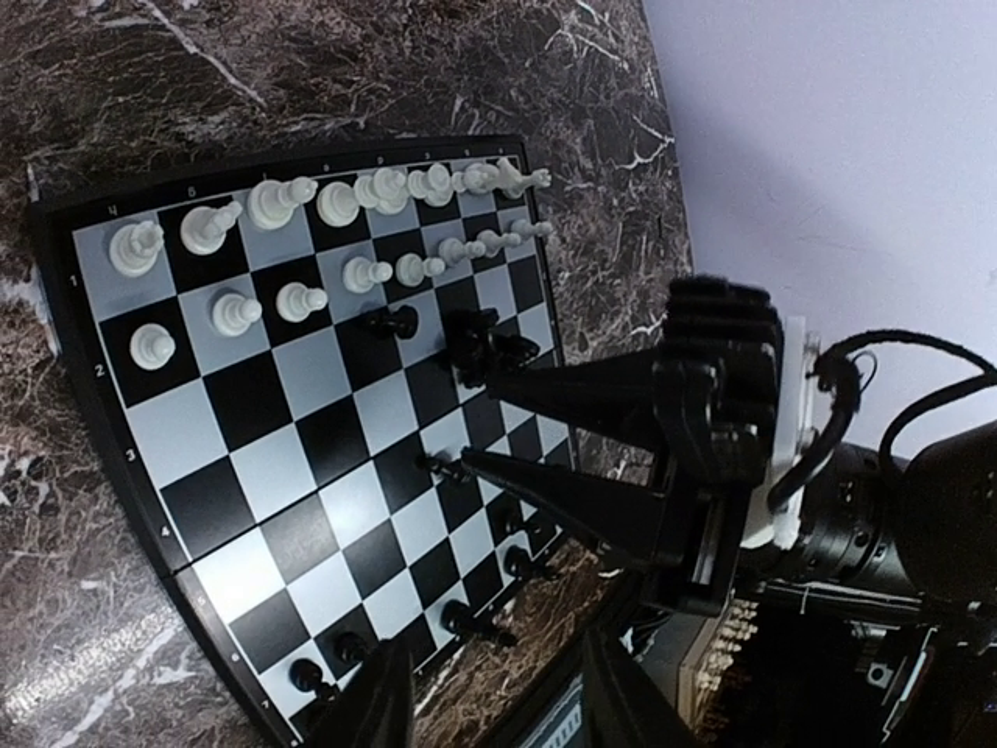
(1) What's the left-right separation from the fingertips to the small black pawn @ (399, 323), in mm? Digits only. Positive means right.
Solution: -41
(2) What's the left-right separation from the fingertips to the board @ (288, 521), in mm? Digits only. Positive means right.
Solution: -85
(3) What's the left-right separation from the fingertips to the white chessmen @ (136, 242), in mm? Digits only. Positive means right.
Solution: -115
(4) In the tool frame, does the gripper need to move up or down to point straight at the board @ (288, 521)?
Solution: down
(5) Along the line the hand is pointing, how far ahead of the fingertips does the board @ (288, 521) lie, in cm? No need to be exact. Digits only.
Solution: 10
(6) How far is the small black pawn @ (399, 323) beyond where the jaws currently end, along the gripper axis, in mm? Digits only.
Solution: 163
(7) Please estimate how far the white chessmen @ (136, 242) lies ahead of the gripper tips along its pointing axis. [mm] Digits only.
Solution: 85
